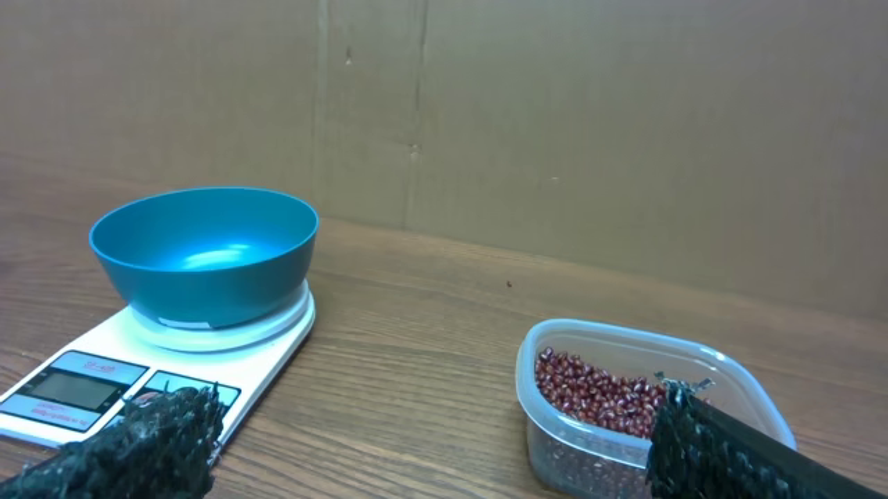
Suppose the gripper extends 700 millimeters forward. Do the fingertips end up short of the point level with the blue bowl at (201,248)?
No

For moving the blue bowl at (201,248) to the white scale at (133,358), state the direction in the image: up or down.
down

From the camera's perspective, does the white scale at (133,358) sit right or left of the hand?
left

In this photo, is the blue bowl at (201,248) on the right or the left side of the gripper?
left

